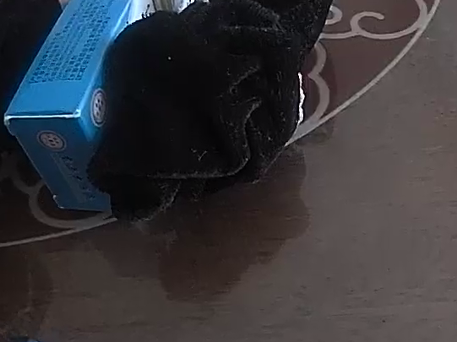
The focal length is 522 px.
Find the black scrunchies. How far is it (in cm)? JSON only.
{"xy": [217, 85], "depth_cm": 11.1}
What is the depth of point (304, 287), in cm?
13.0
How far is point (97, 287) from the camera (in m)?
0.135
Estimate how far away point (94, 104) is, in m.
0.116
